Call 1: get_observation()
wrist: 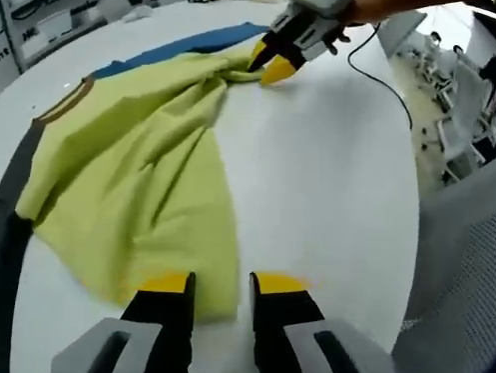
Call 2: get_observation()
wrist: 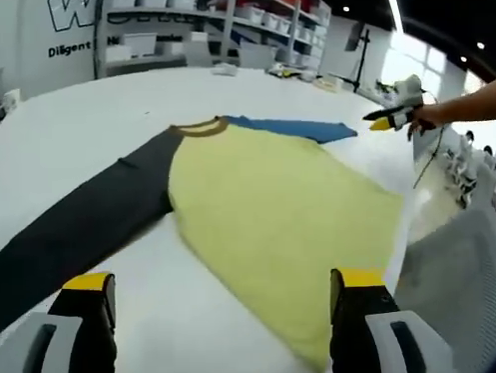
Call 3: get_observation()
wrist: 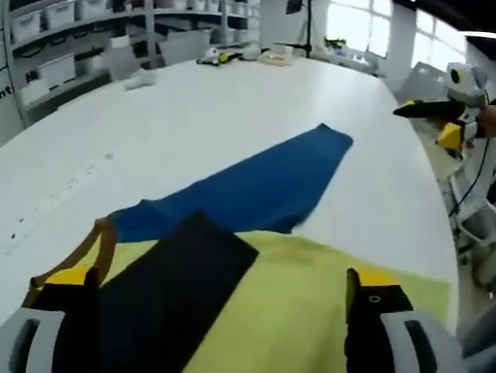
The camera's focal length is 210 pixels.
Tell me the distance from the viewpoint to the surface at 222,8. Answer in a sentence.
It's 94.7 inches away.
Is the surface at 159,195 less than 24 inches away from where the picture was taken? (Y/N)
Y
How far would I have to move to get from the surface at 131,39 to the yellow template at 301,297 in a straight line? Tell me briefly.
Roughly 114.9 inches in a straight line.
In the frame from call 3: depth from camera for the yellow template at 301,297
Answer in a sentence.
I'd estimate 6.7 inches.
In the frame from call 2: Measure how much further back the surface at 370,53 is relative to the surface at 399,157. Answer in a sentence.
That's about 134.8 inches.
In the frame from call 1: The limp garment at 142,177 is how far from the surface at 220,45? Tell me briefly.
Around 12.3 inches.
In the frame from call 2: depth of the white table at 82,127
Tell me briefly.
14.0 inches or so.
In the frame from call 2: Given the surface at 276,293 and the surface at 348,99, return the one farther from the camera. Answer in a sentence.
The surface at 348,99 is deeper.
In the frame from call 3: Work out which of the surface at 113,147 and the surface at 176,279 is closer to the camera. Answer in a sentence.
The surface at 176,279 is closest.
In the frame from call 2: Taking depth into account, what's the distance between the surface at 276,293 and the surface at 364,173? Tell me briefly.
Roughly 13.8 inches.
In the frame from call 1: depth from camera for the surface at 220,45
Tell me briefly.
12.9 inches, roughly.
